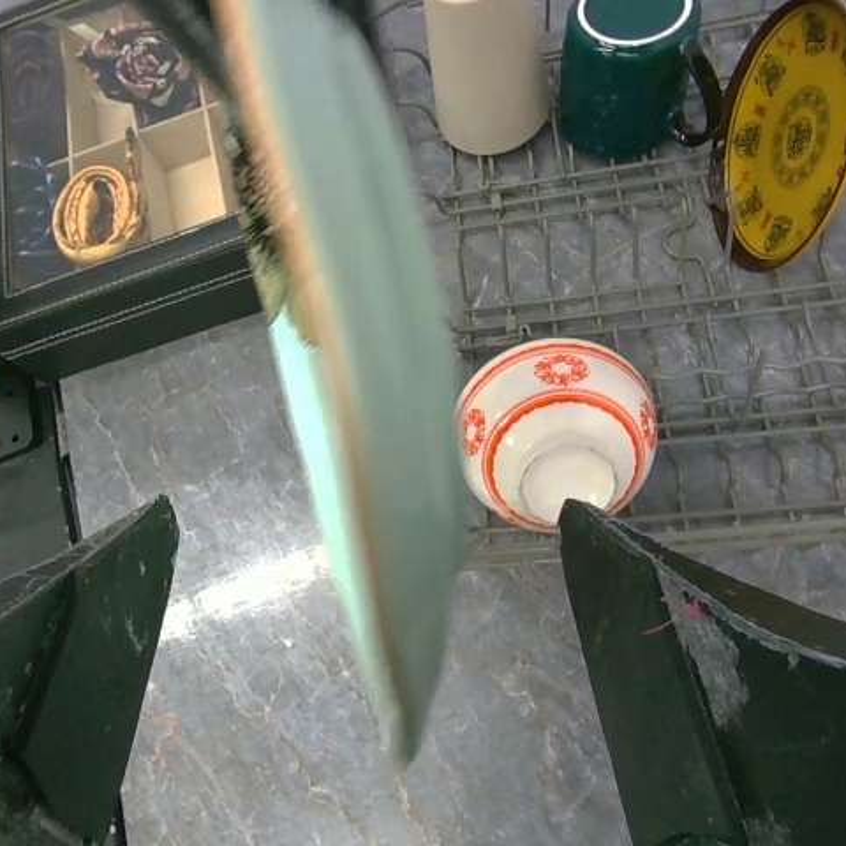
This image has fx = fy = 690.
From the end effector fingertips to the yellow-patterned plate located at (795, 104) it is 411 millimeters.
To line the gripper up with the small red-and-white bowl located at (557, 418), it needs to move 93 millimeters to the right.
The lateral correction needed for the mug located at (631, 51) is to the right.
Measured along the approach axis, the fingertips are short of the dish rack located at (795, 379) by 214 millimeters.
